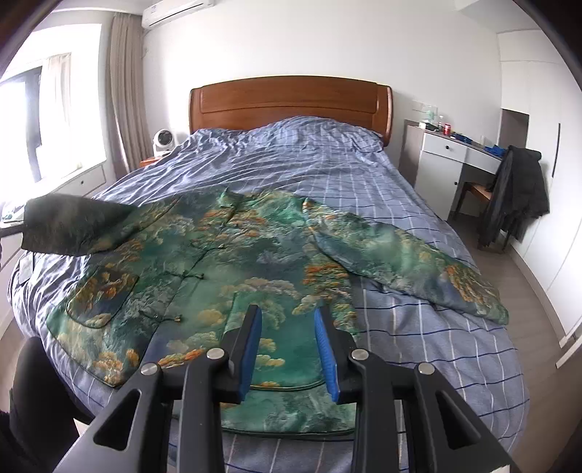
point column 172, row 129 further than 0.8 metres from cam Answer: yes
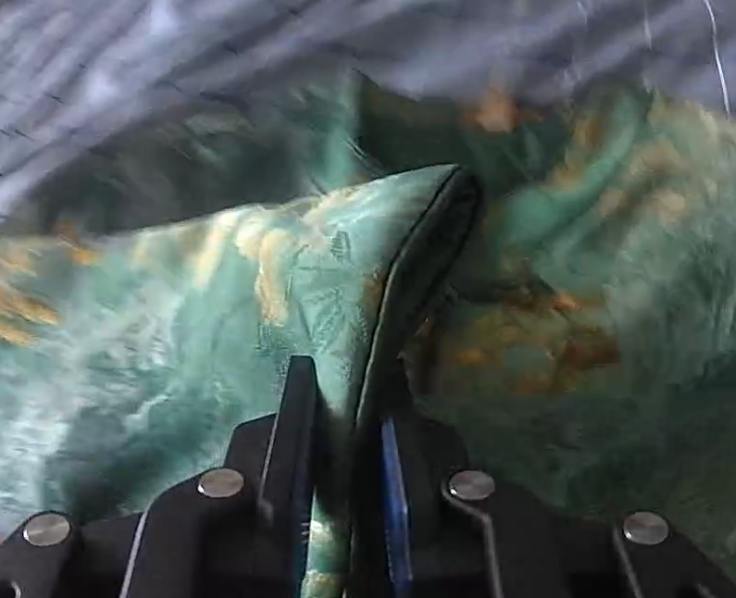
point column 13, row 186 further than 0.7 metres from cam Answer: no
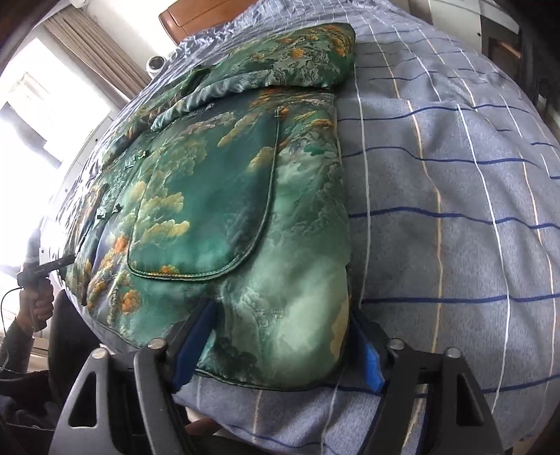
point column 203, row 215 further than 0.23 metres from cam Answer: no
